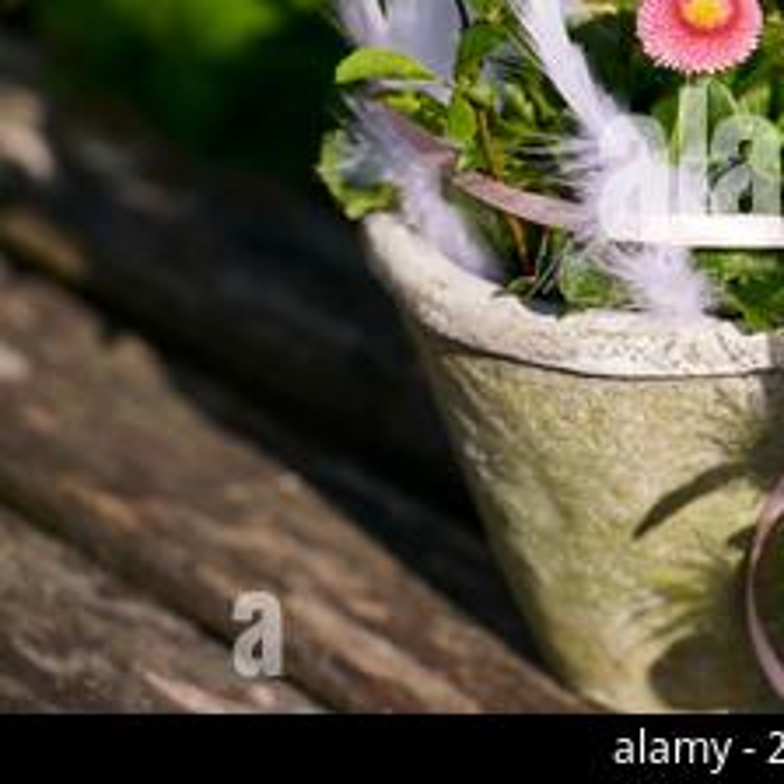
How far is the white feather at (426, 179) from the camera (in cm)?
101.6
